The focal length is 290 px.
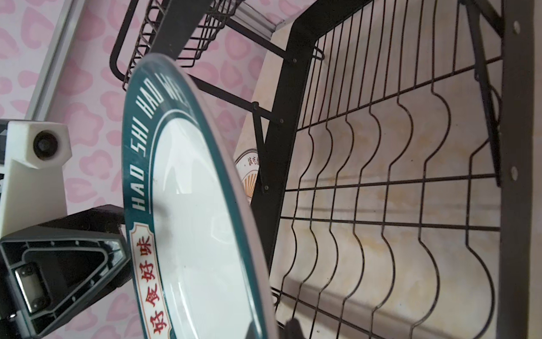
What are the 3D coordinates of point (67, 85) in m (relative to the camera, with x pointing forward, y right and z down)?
(0.599, -0.425, -0.163)

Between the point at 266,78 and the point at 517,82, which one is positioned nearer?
the point at 517,82

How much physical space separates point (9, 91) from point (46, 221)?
51.6 cm

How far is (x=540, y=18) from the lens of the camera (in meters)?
0.23

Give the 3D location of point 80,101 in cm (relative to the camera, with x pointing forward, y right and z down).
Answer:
(61.3, -40.8, -13.5)

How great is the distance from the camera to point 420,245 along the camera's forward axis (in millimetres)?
254

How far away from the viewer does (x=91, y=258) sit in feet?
0.71

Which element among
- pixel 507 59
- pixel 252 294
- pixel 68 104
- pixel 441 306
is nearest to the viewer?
pixel 252 294

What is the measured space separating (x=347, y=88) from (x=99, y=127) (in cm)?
54.1

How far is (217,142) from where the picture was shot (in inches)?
3.03

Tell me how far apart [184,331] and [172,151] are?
0.367 ft

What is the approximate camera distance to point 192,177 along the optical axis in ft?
0.53

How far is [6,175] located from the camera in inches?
7.74

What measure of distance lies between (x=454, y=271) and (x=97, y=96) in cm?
69.7

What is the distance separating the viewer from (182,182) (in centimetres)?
17.2

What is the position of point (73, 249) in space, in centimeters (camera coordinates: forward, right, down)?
(18.3, -12.7, 4.8)

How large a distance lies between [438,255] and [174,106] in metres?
0.23

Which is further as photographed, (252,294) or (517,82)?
(517,82)

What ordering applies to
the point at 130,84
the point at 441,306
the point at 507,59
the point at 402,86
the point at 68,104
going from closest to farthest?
the point at 130,84
the point at 507,59
the point at 441,306
the point at 402,86
the point at 68,104

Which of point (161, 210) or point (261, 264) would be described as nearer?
point (261, 264)

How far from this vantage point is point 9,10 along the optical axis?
1.776 ft

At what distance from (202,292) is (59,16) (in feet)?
2.05

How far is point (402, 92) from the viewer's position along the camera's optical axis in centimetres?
31.0
